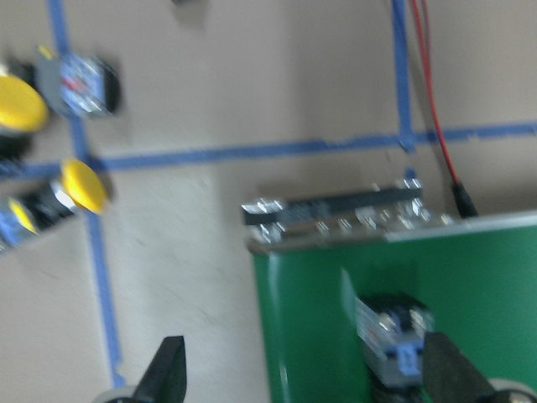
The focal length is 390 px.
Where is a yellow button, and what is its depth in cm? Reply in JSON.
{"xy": [23, 108], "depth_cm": 23.0}
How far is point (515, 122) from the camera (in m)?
0.300
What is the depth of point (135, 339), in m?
0.298
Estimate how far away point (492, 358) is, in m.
0.243
